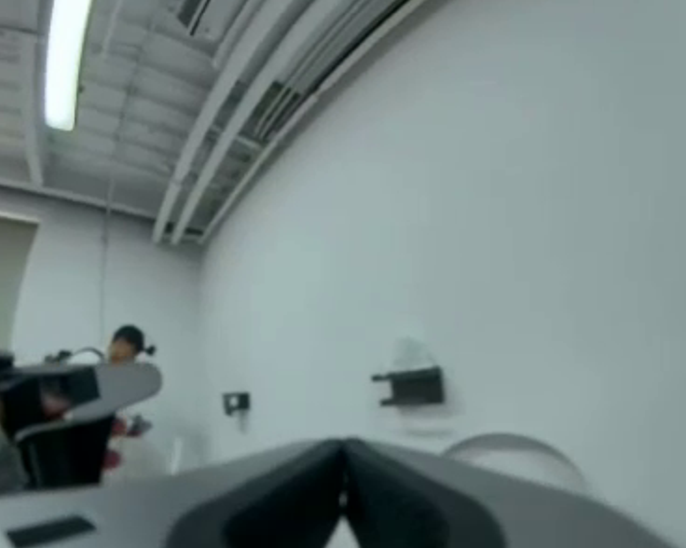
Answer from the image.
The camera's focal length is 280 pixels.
* **more distant of the point at column 401, row 328 / the point at column 532, row 181:** the point at column 401, row 328
* **real distance the point at column 399, row 437 to the point at column 360, row 109:** 52 in
* **greater camera distance (the point at column 153, row 123, the point at column 293, row 60):** the point at column 153, row 123
* **distance from camera to the point at column 360, row 109:** 47 in
* **d(the point at column 293, row 60, the point at column 532, row 181):** 52 in
* **farther item, the point at column 399, row 437 vs the point at column 235, row 256:** the point at column 235, row 256
* **dist the point at column 153, row 123 to the point at column 235, row 256:** 46 in
